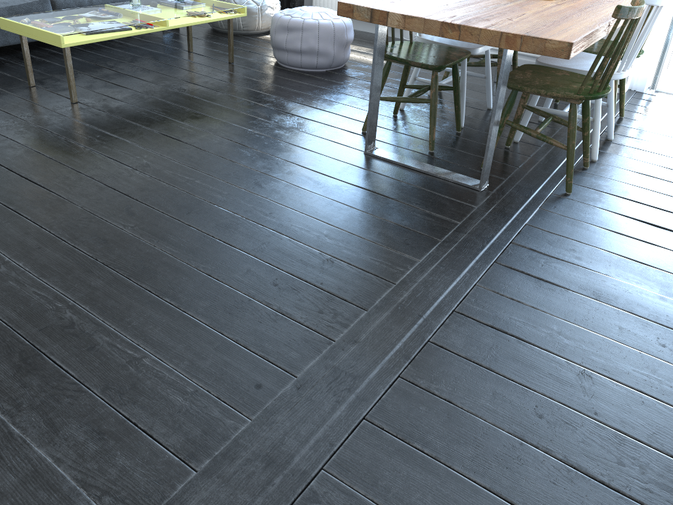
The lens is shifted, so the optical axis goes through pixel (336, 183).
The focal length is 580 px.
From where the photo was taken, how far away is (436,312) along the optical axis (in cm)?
179

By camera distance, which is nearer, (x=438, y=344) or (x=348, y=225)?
(x=438, y=344)

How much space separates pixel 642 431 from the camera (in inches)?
56.0

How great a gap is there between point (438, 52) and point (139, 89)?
1.82 m

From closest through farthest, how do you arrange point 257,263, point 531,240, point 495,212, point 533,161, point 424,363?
point 424,363, point 257,263, point 531,240, point 495,212, point 533,161

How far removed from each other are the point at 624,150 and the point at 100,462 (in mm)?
2863

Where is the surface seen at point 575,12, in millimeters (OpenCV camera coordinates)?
(1103, -790, 2671)

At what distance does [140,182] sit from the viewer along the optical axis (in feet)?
8.02

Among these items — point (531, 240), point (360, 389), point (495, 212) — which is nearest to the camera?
point (360, 389)

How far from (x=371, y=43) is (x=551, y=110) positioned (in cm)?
235

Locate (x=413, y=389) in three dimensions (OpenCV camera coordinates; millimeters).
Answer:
(199, 534, 1500)

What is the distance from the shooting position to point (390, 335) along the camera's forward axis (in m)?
1.67

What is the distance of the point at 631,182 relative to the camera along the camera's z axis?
8.98ft

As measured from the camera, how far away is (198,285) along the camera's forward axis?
1.84m

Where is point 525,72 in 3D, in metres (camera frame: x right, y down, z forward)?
(0.88, -0.52, 2.71)

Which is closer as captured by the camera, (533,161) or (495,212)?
(495,212)

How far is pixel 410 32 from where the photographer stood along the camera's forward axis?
10.2 feet

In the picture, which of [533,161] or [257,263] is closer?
[257,263]

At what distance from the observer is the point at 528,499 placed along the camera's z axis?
48.9 inches

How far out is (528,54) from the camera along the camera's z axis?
4.51 meters

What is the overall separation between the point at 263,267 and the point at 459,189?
104 cm

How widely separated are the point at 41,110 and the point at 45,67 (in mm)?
868

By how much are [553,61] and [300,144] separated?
1.35 m
